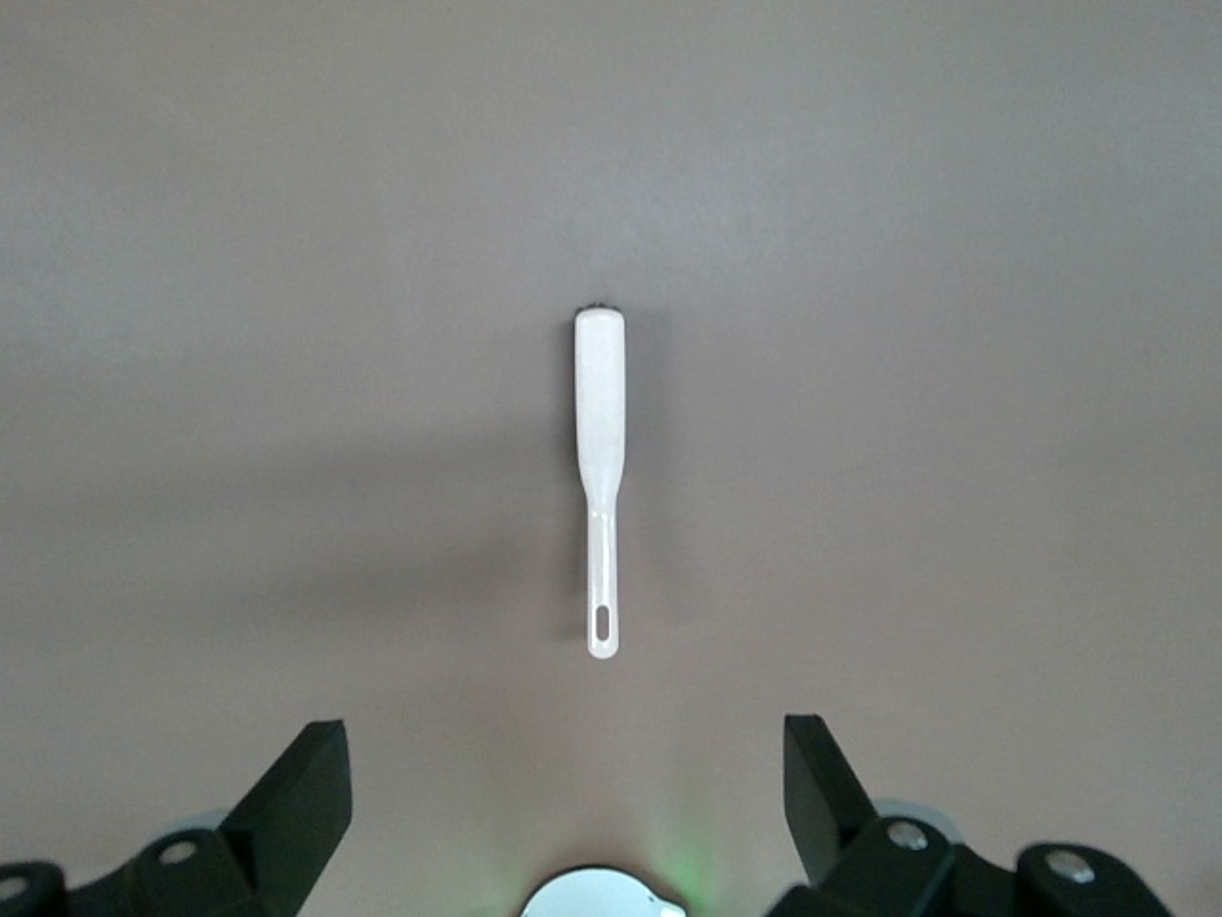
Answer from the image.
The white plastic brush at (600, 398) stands 76 millimetres high.
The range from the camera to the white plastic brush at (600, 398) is 587 millimetres.
